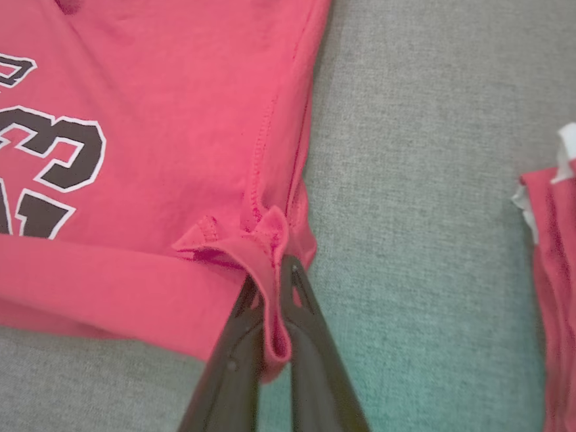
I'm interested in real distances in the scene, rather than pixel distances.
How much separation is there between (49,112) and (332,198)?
0.532 ft

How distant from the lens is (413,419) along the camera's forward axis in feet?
0.387

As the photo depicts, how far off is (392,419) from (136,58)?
22.0cm

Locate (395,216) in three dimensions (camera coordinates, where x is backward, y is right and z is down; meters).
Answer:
(-0.143, 0.046, 0.000)

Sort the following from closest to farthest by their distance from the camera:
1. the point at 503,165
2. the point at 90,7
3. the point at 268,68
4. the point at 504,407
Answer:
the point at 504,407
the point at 503,165
the point at 268,68
the point at 90,7

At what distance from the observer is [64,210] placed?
15.1cm

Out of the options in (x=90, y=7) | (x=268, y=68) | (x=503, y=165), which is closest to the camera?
(x=503, y=165)

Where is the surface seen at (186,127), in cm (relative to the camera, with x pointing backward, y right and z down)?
(-16.3, -5.1, -4.4)

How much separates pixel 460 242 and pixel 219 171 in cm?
11.0

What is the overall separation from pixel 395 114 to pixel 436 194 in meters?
0.045

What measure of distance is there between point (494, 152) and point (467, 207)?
3.1 centimetres

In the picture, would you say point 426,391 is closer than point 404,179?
Yes

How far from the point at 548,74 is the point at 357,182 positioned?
114 millimetres

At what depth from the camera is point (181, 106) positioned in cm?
16.9

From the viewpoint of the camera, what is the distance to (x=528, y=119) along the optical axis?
0.157 m

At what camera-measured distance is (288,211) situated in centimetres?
13.6

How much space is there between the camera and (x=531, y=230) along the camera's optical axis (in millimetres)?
137

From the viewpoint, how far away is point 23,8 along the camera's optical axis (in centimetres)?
21.2

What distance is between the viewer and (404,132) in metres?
0.158

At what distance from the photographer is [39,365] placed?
0.135m

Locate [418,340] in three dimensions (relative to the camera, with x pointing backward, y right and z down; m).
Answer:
(-0.126, 0.052, 0.049)

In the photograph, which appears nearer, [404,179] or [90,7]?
[404,179]
